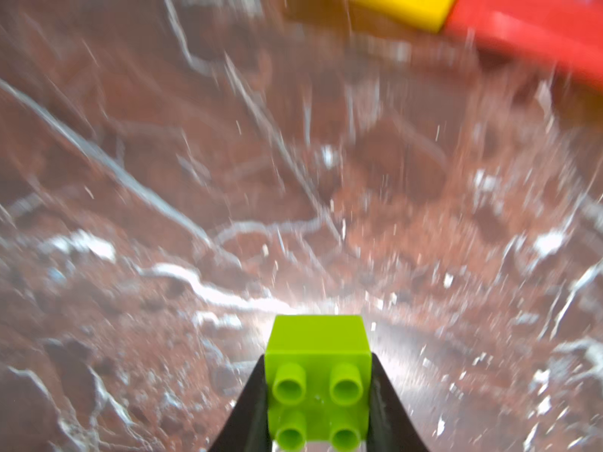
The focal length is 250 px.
Which is nearest the camera out of the small lime green lego at column 319, row 344 and the point at column 498, row 41?
=> The small lime green lego at column 319, row 344.
Find the real distance, not the image one, between the small lime green lego at column 319, row 344 and the point at column 498, row 41.
=> 0.183 m.
Which of the point at column 73, row 14 and the point at column 348, row 394 is the camera farther from?
=> The point at column 73, row 14.
At what distance from the camera does the point at column 593, row 408 appear?
=> 0.186 m.
Depth to the point at column 244, row 151, please.
=> 0.183 m.
Estimate how far from the lens the point at column 258, row 205 is.
=> 0.187 m.
How far away from the viewer does the point at column 447, row 241 sit?
=> 0.180 m.
